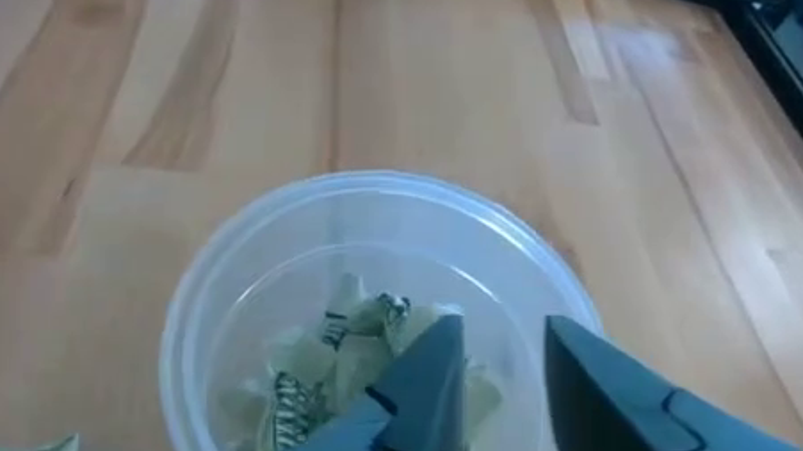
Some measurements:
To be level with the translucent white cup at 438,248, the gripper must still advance 7 cm.
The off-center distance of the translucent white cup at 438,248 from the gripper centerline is 2 cm to the left.
